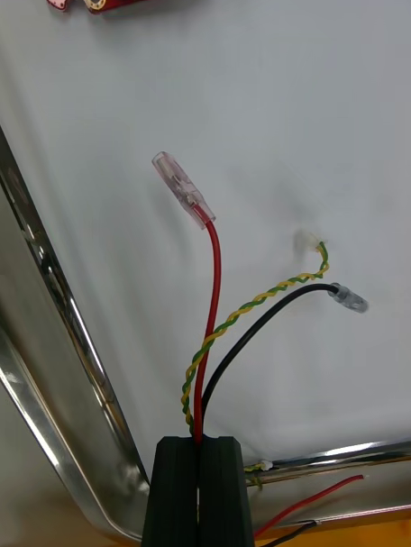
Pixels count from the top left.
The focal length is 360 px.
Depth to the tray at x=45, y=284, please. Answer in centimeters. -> 13.6 centimeters, roughly.
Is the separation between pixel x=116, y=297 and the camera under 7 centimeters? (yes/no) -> no
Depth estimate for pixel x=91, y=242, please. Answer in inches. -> It's 5.3 inches away.
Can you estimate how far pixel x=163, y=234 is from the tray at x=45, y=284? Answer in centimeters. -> Estimated: 4.9 centimeters.
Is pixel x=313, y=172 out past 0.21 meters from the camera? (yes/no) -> no
